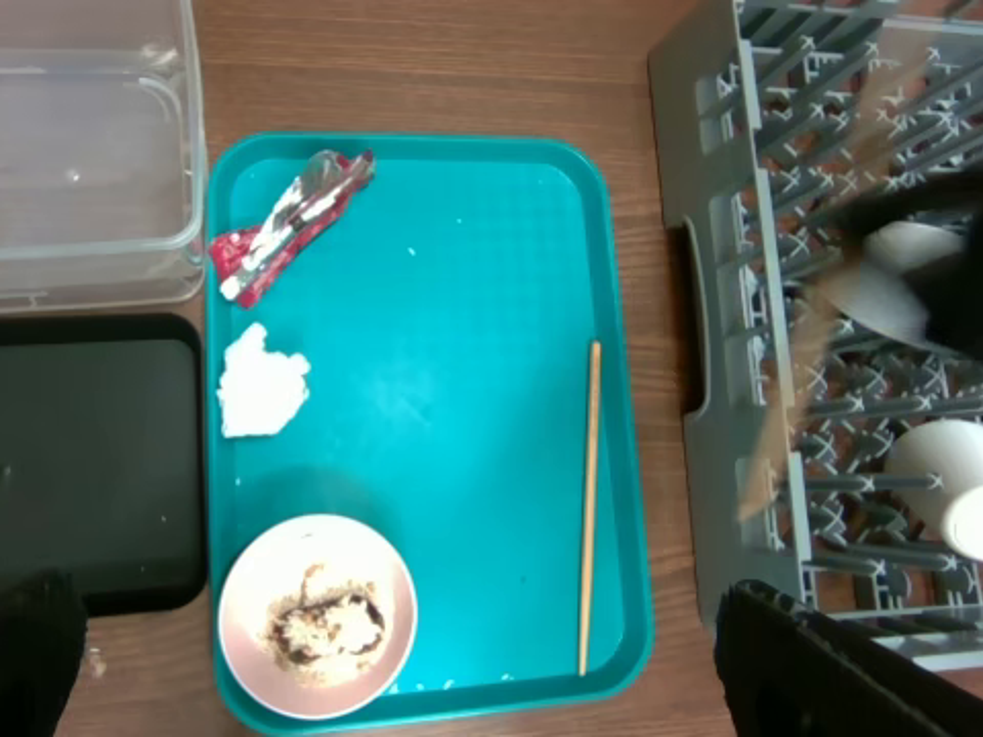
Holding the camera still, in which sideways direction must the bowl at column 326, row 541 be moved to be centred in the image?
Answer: right
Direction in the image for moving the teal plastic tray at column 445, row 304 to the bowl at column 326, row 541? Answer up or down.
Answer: down
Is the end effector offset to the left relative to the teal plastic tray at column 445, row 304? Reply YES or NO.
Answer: YES
